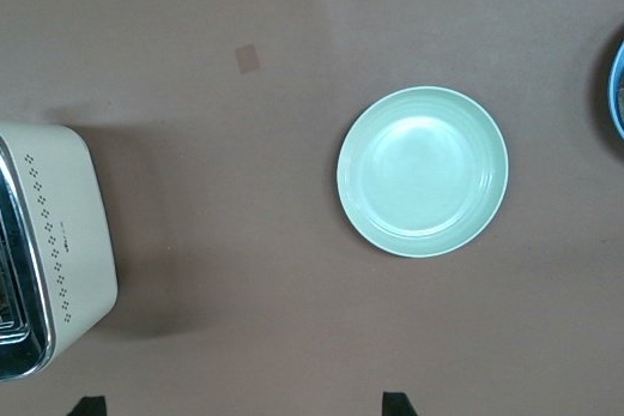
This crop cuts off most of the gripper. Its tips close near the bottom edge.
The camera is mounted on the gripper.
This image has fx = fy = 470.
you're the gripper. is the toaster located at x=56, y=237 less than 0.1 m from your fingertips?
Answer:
No
